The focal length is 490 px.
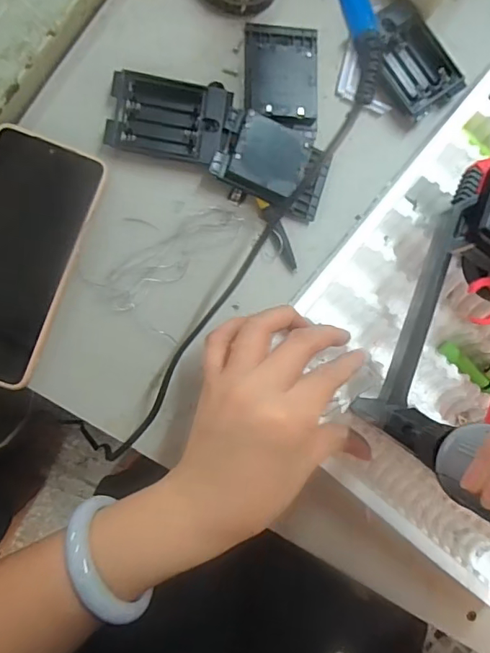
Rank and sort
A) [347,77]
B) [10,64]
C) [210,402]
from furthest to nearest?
[347,77], [10,64], [210,402]

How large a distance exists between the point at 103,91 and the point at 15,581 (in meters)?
0.310

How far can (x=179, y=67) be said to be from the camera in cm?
34.8

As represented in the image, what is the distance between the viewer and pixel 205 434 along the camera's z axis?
27.4 cm

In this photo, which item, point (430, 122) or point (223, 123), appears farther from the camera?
point (430, 122)

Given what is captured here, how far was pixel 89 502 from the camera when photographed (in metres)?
0.286

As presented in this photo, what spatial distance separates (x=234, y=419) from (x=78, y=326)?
13.9 centimetres

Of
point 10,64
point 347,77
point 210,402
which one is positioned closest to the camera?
point 210,402

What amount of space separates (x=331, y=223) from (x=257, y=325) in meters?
0.131

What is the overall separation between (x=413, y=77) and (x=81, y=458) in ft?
2.995

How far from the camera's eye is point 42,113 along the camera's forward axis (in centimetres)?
33.3

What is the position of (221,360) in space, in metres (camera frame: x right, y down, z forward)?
(-0.014, 0.020, 0.286)

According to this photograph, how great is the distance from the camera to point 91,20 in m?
0.341

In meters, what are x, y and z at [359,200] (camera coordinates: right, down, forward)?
(0.086, -0.094, 0.367)

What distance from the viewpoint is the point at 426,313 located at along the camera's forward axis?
291mm

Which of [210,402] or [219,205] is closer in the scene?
[210,402]

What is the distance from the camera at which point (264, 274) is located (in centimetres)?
35.7

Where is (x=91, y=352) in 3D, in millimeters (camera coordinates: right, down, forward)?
(-105, 18, 336)

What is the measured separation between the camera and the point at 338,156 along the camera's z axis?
0.364m

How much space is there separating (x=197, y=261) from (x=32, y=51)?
0.565 ft

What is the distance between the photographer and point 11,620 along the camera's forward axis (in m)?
0.260

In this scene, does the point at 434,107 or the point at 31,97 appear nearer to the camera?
the point at 31,97

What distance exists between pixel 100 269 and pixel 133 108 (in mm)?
113
